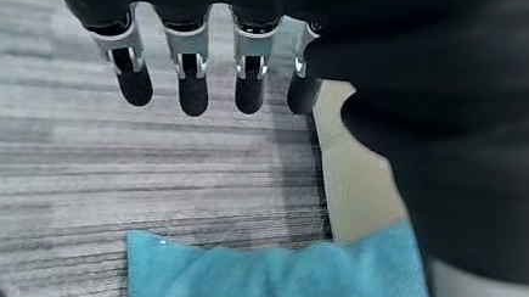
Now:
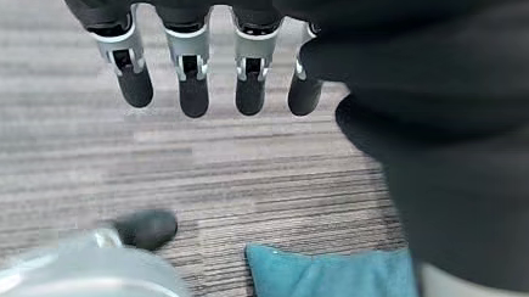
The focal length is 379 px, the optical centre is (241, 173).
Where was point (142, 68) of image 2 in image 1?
on the gripper
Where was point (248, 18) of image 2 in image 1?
on the gripper
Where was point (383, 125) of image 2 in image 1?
on the gripper
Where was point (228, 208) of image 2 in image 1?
[91, 295]
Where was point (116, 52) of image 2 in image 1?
on the gripper
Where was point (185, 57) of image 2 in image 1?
on the gripper
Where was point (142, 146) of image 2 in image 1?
out of view
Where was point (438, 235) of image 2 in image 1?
on the gripper
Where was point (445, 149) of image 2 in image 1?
on the gripper
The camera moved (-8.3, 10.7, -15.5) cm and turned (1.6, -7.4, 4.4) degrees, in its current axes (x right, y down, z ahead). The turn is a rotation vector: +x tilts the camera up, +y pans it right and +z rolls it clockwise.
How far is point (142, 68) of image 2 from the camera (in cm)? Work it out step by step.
In image 1: it moves with the camera, so can't triangulate
Depth ≈ 16.2 cm
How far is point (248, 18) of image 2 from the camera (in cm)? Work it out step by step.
In image 1: it moves with the camera, so can't triangulate
Depth ≈ 13.7 cm
